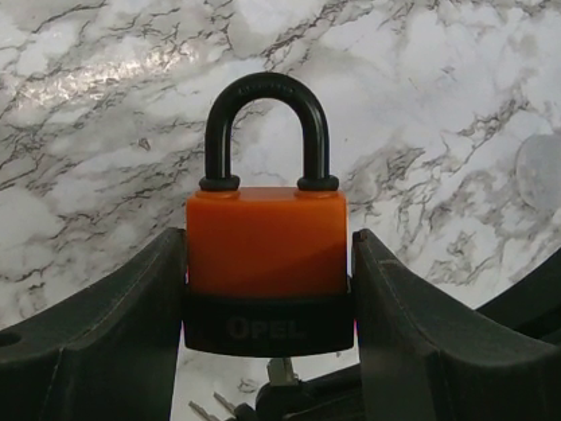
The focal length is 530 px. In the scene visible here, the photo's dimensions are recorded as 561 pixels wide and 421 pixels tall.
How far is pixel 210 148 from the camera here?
5.44 inches

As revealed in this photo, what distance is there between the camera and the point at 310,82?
12.67 inches

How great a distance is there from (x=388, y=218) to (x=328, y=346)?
9.40 inches

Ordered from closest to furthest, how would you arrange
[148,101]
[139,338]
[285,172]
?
[139,338] → [148,101] → [285,172]

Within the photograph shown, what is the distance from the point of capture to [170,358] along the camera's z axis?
4.78 inches

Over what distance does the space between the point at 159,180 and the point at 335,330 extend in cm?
16.4

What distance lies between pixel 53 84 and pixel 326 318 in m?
0.180

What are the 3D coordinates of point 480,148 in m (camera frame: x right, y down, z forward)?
(0.162, -0.050, 0.419)

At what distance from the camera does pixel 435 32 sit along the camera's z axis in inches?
15.03

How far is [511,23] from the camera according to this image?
0.433m

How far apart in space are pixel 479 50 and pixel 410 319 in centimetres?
38.3

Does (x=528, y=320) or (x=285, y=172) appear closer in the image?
(x=528, y=320)

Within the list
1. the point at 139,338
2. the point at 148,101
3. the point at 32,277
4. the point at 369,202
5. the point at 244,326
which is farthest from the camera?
the point at 369,202

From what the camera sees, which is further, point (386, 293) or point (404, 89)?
point (404, 89)

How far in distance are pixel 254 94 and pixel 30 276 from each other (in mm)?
165

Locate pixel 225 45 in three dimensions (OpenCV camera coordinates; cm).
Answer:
(-3.1, -9.2, 28.8)

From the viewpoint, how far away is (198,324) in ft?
0.451

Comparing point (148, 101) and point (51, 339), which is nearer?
point (51, 339)

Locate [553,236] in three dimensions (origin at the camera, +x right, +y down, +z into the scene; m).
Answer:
(0.255, 0.024, 0.486)

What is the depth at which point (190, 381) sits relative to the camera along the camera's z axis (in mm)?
293

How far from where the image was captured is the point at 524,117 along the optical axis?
45.0 centimetres

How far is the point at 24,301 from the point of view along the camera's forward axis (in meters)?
0.244

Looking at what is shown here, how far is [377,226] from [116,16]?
210 mm
